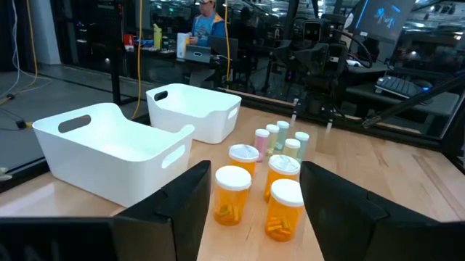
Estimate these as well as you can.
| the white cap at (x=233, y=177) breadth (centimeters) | 4.5 |
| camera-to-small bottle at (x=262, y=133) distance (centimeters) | 45.2 |
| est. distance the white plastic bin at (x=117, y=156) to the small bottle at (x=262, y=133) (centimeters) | 26.0 |
